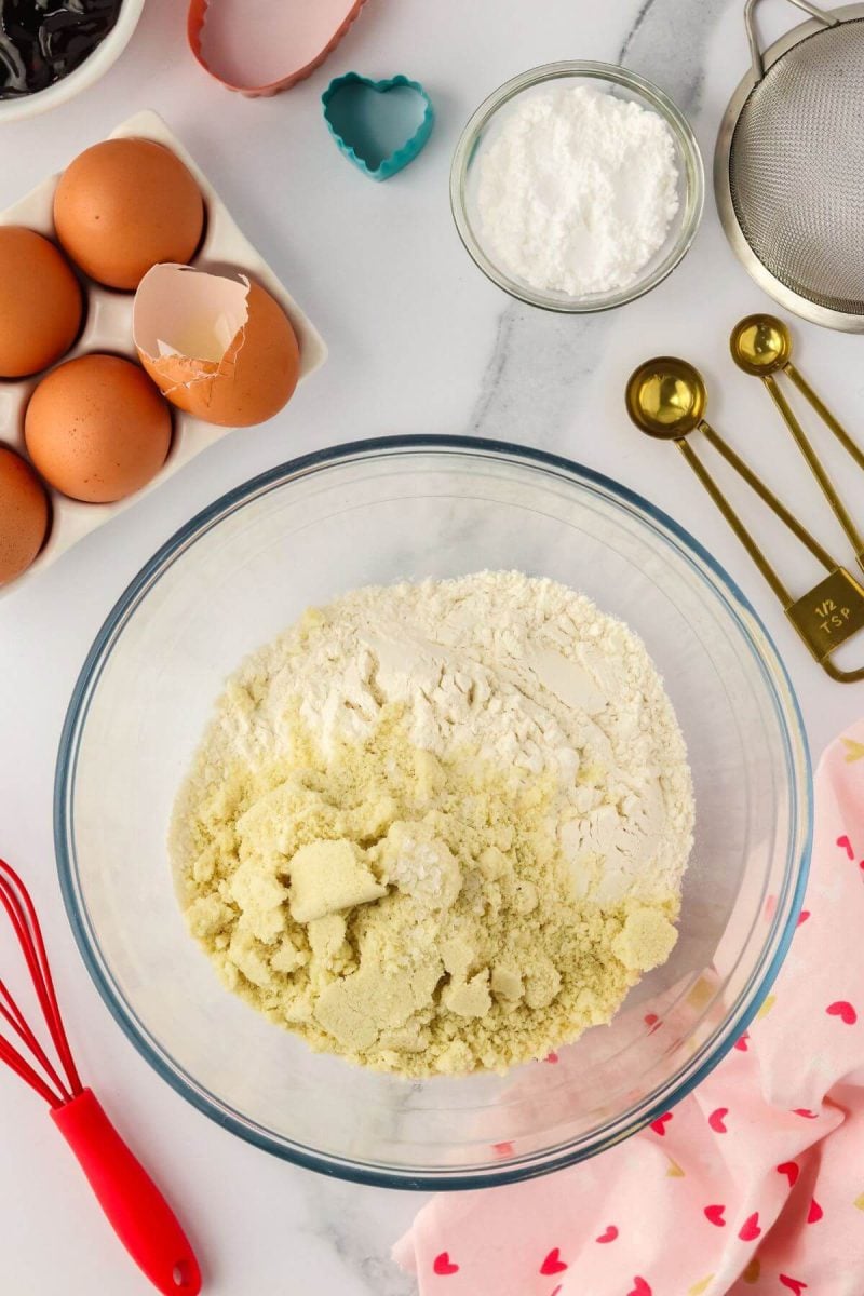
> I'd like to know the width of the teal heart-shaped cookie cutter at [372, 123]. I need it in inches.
1.3 inches or so.
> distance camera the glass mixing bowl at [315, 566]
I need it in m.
Roughly 0.430 meters from the viewpoint.
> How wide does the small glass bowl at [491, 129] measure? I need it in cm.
7.4 centimeters, roughly.
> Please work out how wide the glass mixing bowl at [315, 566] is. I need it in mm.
It measures about 221 millimeters.
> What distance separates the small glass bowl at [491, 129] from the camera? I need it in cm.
41.6 centimeters, roughly.
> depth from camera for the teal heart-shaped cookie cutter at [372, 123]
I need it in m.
Depth: 0.418 meters.
